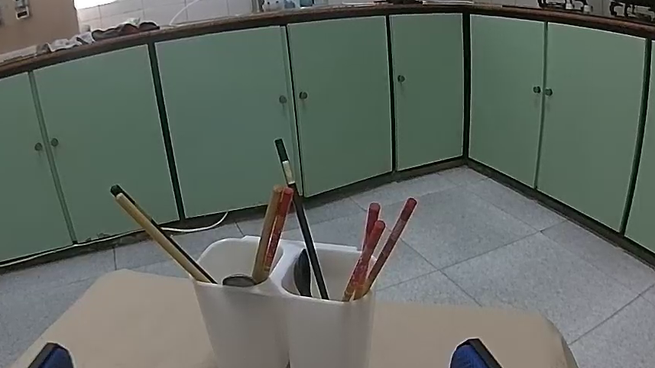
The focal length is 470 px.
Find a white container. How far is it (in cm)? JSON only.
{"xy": [327, 333], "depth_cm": 34.9}
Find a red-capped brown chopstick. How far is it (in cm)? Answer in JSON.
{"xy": [365, 288], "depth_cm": 32.1}
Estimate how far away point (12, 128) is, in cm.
148.1
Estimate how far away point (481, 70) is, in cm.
186.9
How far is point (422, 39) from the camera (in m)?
1.83
